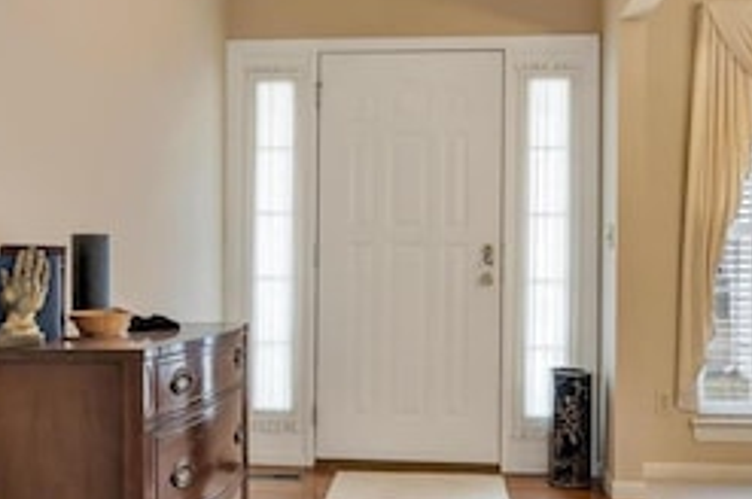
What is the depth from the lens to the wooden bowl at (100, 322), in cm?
194.0
